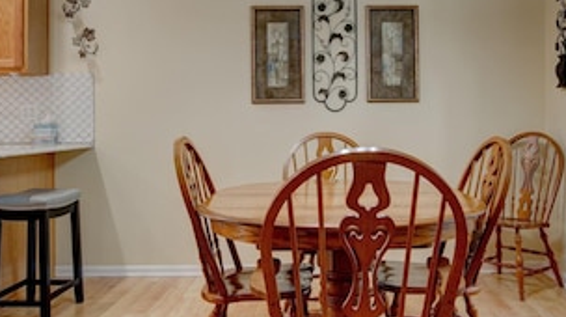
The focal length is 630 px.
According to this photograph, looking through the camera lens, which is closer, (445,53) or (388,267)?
(388,267)

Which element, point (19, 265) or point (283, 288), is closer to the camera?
point (283, 288)

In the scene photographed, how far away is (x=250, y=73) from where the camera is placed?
4.26 m

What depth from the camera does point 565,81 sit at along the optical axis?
3807 millimetres

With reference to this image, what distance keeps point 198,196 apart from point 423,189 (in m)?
0.97

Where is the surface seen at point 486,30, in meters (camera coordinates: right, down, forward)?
(1.41, -0.88, 4.21)

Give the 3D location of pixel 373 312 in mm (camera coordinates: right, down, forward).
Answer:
(222, 372, 1529)

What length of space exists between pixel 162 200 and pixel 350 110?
1407mm

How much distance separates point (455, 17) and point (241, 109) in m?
1.59

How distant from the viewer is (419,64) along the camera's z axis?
4.22 m

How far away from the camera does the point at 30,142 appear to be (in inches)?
171

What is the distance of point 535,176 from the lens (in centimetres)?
400

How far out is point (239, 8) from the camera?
425 centimetres

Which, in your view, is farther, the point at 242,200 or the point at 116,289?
the point at 116,289

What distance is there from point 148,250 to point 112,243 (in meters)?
0.24

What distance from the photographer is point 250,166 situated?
428 cm

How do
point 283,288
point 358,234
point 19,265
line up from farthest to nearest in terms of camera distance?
point 19,265 > point 283,288 > point 358,234

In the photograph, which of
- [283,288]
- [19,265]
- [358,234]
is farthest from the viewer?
[19,265]

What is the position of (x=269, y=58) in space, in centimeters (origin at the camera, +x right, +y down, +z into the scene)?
(-9, -68, 425)

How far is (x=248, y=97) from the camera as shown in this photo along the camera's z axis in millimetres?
4271

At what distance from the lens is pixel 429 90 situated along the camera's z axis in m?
4.24

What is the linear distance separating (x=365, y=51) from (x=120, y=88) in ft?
5.50

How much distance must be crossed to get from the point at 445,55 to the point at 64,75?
2.58 meters
